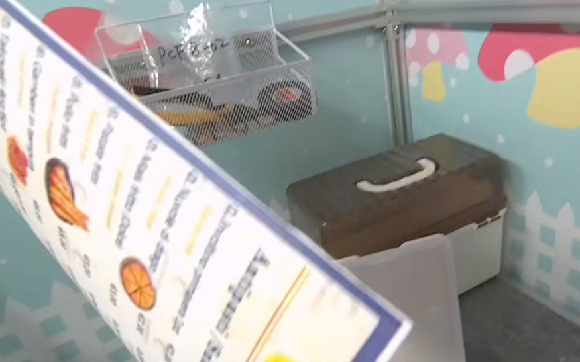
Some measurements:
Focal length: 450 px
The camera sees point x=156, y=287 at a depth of 16.2 cm.
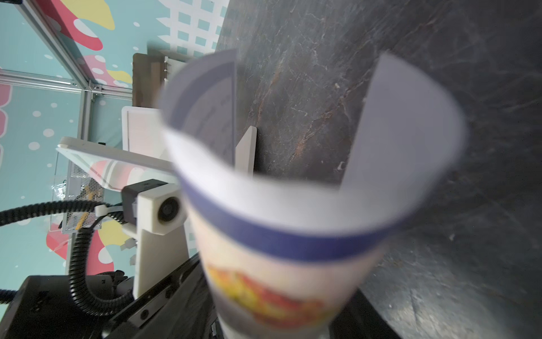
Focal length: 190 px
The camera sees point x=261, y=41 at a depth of 28.4 cm.
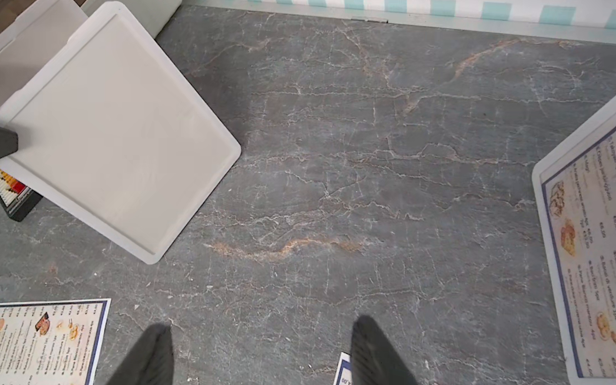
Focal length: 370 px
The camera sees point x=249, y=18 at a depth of 56.7 cm.
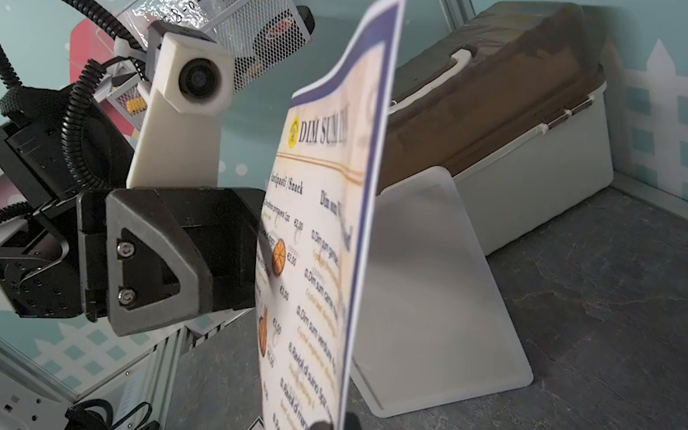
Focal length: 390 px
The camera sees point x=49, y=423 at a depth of 43.7 cm.
